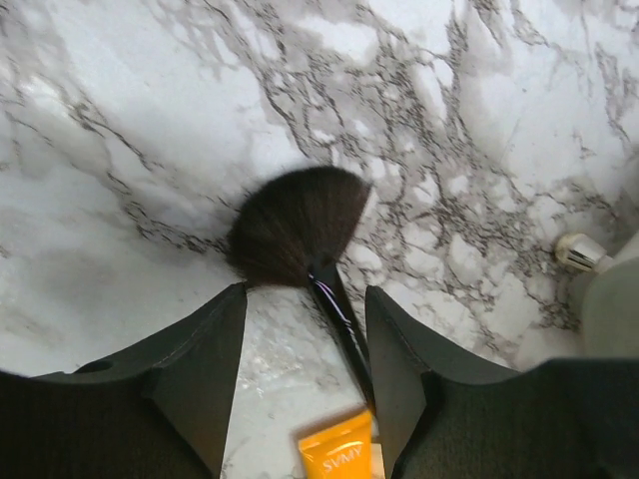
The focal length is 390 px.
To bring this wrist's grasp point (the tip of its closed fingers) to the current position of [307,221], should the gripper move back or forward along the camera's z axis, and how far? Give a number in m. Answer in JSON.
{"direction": "forward", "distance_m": 0.032}

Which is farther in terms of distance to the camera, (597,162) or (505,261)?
(597,162)

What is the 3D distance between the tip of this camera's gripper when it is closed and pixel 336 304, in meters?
0.052

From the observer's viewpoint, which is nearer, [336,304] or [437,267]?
[336,304]

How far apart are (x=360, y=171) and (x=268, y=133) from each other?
0.051 metres

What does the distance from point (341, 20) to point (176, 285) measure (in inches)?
5.36

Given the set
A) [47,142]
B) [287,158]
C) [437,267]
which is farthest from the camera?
[437,267]

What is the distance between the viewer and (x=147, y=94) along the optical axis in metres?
0.143

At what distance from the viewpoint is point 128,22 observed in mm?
136

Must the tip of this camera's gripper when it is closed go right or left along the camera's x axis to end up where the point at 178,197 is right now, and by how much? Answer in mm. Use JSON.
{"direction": "left", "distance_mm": 51}

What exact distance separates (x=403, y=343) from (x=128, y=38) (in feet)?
0.452

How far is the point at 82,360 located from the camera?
5.96 inches

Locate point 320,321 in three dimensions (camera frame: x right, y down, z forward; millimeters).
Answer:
(-1, 40, 201)

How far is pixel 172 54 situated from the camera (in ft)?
0.473

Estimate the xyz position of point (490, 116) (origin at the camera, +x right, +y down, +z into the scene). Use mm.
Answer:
(98, -75, 227)

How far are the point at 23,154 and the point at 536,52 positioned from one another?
0.874 feet

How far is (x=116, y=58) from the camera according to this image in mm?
136

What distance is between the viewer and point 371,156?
19.4 centimetres

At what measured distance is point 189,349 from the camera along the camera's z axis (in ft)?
0.280

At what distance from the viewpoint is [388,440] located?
100 millimetres

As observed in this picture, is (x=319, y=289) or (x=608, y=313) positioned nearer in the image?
(x=319, y=289)

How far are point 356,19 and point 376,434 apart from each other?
0.224 meters

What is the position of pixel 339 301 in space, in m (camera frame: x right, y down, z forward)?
(0.009, 0.029, 0.199)

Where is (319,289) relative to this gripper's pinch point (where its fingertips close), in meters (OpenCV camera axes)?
(0.005, 0.003, 0.042)

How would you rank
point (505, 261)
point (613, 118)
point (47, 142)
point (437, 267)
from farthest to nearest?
point (613, 118) → point (505, 261) → point (437, 267) → point (47, 142)

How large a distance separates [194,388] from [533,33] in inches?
10.31

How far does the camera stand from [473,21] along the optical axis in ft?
0.678
